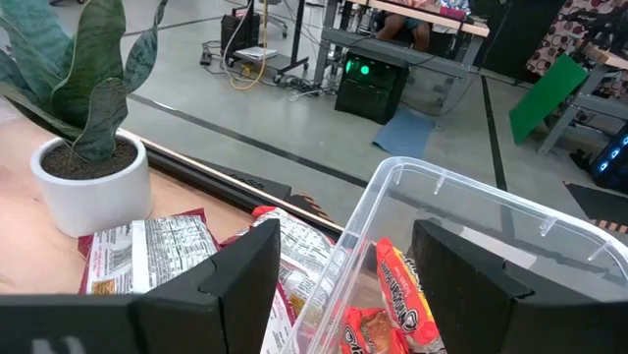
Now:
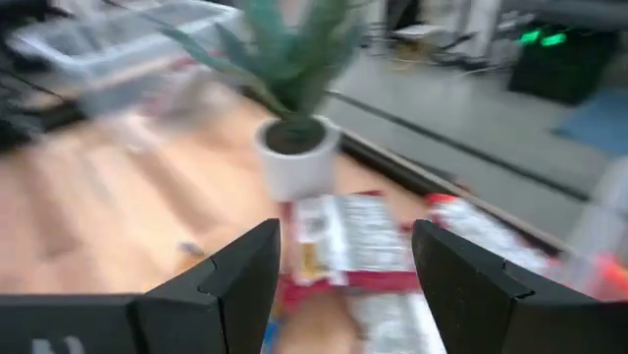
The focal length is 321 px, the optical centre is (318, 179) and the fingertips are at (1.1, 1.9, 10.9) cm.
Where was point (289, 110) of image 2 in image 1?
[74, 127]
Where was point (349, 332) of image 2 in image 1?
out of view
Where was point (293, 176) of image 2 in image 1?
[91, 204]
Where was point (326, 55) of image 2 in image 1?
[117, 65]
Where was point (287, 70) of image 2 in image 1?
[61, 79]
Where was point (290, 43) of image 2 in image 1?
[65, 48]
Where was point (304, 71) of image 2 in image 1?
[87, 81]
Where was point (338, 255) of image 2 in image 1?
[138, 288]
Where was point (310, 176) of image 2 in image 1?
[115, 202]
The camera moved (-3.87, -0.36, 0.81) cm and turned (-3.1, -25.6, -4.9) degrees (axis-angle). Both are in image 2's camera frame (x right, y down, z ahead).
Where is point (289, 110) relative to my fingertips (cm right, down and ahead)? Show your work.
In image 1: (74, 127)
Lens distortion: small, but there's too little parallax to triangulate reliably
Depth by eye ≈ 32.3 cm
Right of the camera = (x - centre x) × depth / focal length = (289 - 318) × 32.3 / 321 = -2.9 cm
Down from the camera = (y - centre y) × depth / focal length = (110 - 179) × 32.3 / 321 = -6.9 cm
From the fingertips = (right, down, depth) - fingertips = (-2.9, -6.9, 32.3) - (1.1, 1.9, 10.9) = (-4.0, -8.8, 21.4) cm
Is that point where the fingertips would close? no
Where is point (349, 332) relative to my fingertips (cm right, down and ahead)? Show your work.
In image 1: out of view, so can't triangulate
Depth by eye ≈ 27.4 cm
Right of the camera ≈ 2.7 cm
Down from the camera ≈ 13.2 cm
From the fingertips = (right, down, depth) - fingertips = (2.7, 13.2, 27.4) - (1.1, 1.9, 10.9) = (1.6, 11.3, 16.5) cm
Is that point where the fingertips would close? no
